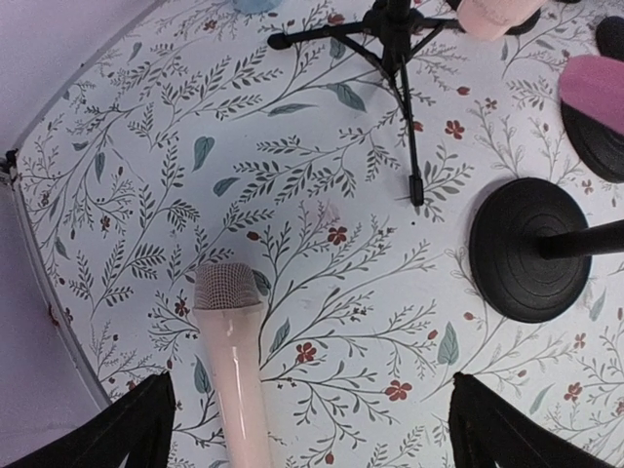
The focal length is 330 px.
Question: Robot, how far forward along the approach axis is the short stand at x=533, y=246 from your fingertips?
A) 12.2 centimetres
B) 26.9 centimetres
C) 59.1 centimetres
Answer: A

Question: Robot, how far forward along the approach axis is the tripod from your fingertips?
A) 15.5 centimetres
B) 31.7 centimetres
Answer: A

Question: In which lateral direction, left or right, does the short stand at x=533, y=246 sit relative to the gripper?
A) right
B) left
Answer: A

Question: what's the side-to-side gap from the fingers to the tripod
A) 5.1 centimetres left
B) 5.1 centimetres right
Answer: B

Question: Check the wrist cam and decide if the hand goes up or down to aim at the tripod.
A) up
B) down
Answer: A

